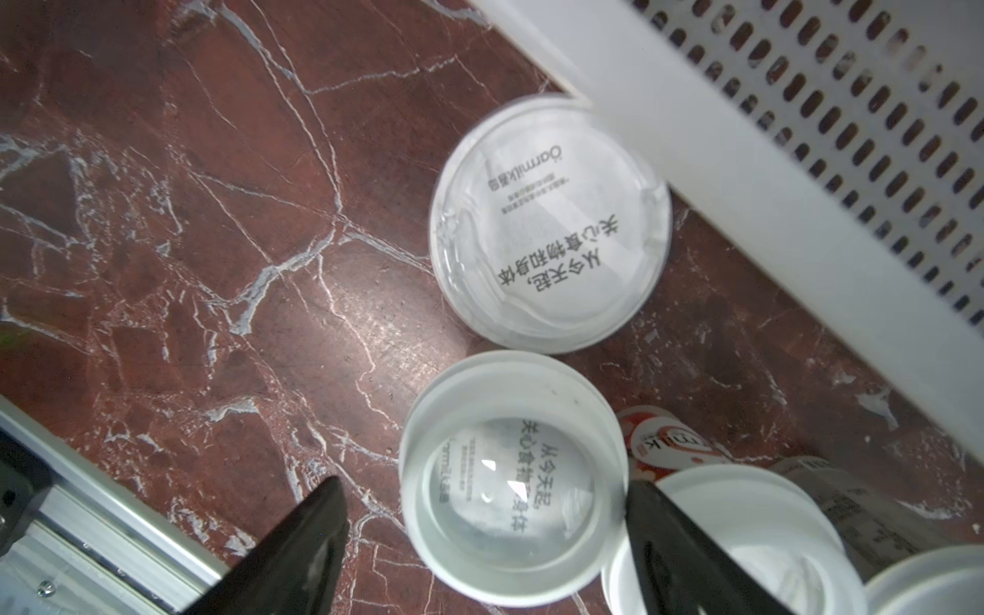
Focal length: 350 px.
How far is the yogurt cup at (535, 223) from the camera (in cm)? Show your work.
Actual span ≈ 7.1 cm
Edges: (456, 148), (632, 315)
Span in pixels = sqrt((632 - 456)^2 + (315 - 148)^2) = 243 px
Distance = focal length * actual span / span in pixels = 350 * 7.1 / 243 = 10.2 cm
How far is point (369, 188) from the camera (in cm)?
16.1
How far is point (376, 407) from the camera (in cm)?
18.2
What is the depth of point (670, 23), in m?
0.135
